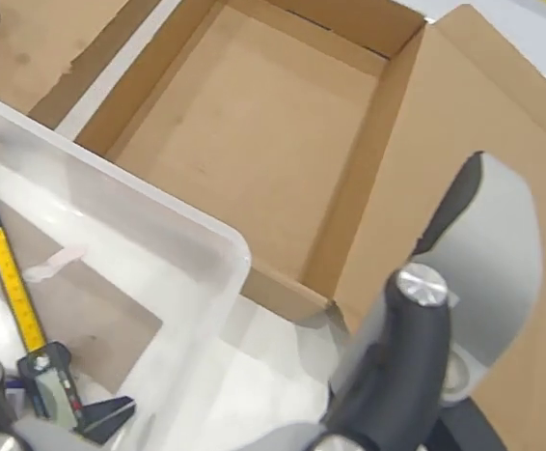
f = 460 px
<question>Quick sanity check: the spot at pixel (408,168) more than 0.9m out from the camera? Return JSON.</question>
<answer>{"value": false}</answer>
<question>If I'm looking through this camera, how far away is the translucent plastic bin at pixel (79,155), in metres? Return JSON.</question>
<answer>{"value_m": 0.28}</answer>
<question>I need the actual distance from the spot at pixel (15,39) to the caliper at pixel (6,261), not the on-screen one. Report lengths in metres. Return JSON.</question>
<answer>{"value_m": 0.23}</answer>
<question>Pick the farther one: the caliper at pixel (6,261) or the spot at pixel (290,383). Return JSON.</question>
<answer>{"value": "spot at pixel (290,383)"}</answer>
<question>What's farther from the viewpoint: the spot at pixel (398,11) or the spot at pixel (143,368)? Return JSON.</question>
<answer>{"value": "spot at pixel (398,11)"}</answer>
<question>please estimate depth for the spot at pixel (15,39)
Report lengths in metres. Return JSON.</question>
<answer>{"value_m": 0.39}</answer>
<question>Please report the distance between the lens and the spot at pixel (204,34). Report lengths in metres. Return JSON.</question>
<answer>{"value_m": 0.46}</answer>
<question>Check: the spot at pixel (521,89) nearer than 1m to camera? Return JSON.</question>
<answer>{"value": true}</answer>
